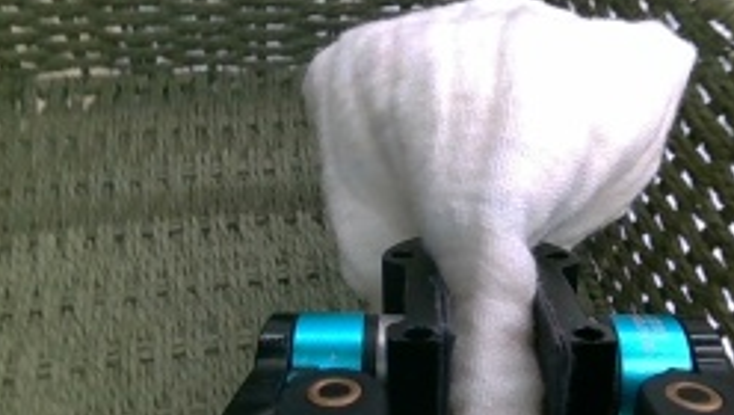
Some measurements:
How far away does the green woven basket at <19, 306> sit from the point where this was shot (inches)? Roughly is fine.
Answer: 9 inches
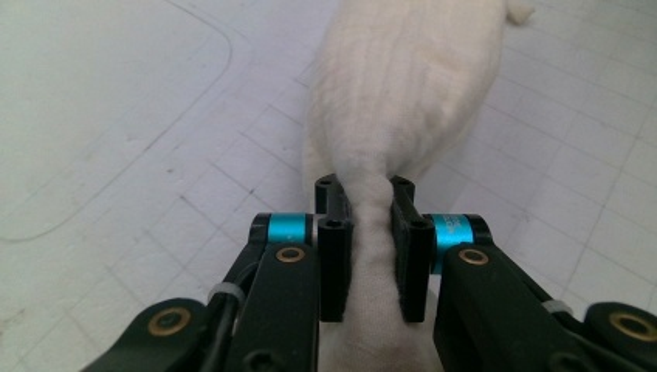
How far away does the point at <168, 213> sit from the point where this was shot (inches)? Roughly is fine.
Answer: 6 inches
